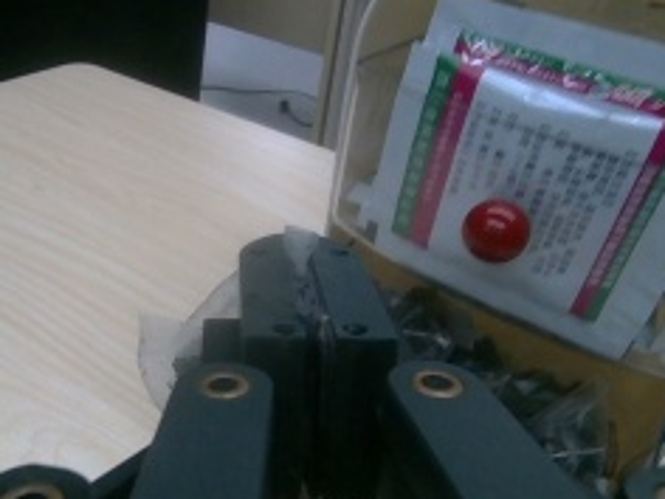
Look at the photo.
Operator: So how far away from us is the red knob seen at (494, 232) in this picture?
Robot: 17.0cm
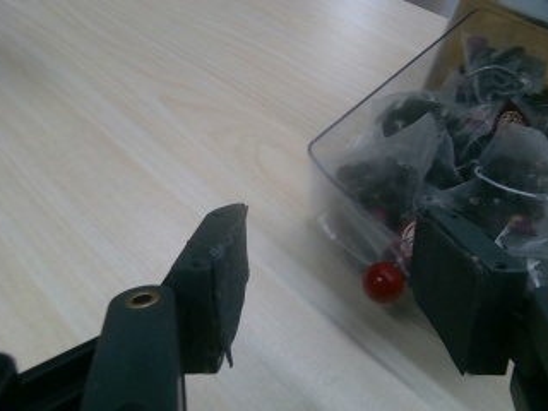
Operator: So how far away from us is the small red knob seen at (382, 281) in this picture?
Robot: 15.1cm
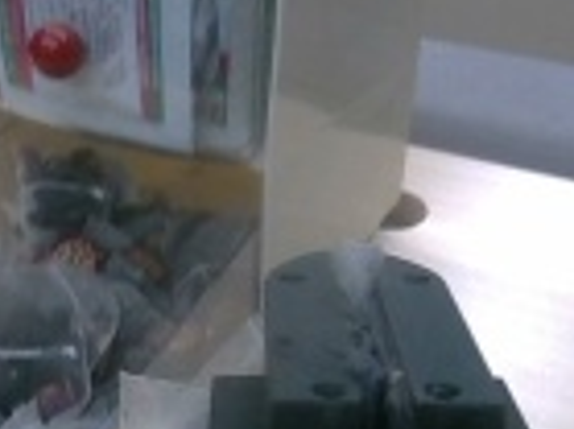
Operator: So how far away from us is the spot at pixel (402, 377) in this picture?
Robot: 8.3cm
